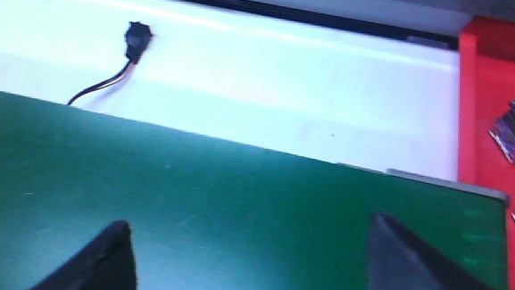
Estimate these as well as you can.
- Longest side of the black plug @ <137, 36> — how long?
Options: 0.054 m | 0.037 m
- 0.037 m
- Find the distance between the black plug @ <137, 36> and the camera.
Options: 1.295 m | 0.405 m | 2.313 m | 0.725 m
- 0.405 m
